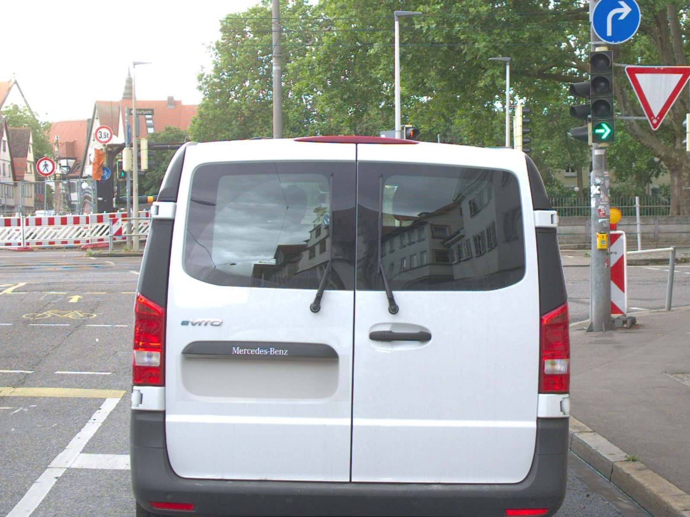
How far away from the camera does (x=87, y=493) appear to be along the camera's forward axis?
8152 mm

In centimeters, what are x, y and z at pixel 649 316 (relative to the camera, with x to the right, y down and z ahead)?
(425, 80, 2064)

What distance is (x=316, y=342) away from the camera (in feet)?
19.1

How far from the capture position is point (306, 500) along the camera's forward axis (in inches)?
229

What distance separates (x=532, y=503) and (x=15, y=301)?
1694 cm

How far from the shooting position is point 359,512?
5706 millimetres

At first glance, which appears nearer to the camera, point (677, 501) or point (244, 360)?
point (244, 360)

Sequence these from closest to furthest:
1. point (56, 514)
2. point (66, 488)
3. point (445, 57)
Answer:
1. point (56, 514)
2. point (66, 488)
3. point (445, 57)

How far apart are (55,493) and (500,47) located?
34489mm

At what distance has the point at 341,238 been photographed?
5.77m

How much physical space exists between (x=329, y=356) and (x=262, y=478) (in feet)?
1.78

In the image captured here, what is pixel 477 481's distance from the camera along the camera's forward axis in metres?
5.86

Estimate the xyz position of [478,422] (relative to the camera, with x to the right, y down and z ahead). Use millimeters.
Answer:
(527, 644, 5835)

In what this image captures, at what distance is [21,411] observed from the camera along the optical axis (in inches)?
435

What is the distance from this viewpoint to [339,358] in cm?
580

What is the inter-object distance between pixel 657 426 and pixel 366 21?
35.2 metres

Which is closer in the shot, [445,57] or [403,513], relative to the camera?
[403,513]

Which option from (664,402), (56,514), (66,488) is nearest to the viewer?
(56,514)

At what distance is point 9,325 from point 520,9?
2698 centimetres

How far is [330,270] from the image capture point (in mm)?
5846

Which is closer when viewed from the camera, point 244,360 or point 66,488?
point 244,360

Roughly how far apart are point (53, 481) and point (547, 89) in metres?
41.8

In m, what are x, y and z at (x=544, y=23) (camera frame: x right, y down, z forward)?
(5.69, -6.68, 42.21)
